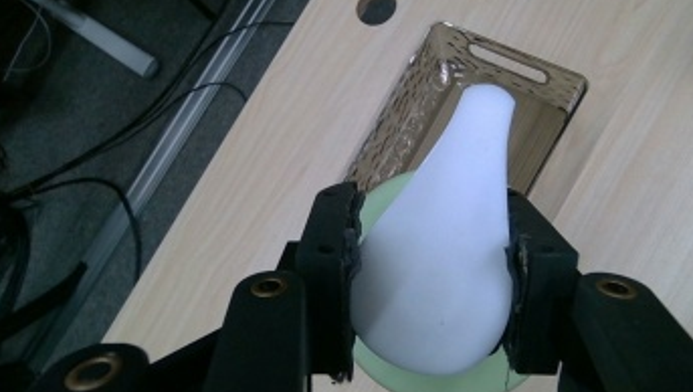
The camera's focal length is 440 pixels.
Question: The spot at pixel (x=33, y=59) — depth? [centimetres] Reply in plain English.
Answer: From the lens, the spot at pixel (x=33, y=59) is about 160.6 cm away.

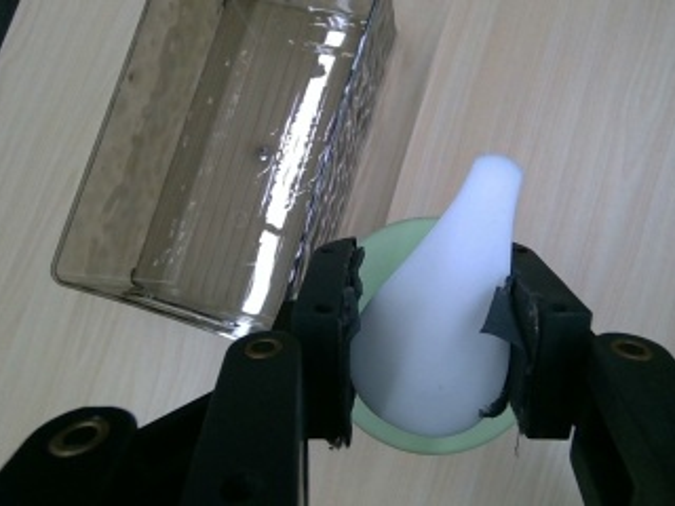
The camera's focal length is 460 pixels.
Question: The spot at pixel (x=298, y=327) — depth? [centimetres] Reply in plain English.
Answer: From the lens, the spot at pixel (x=298, y=327) is about 7.9 cm away.

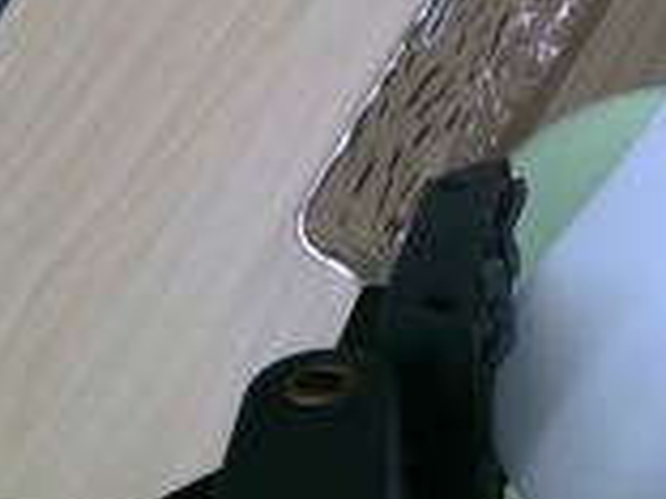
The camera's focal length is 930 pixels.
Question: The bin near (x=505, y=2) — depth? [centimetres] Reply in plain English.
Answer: From the lens, the bin near (x=505, y=2) is about 31.6 cm away.

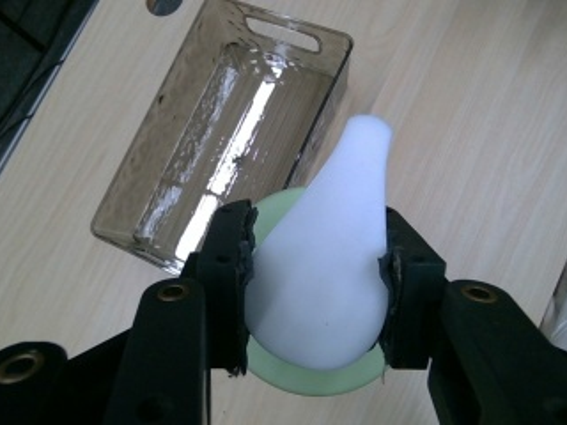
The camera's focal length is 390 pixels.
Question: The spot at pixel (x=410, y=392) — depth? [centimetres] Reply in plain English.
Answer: From the lens, the spot at pixel (x=410, y=392) is about 36.4 cm away.

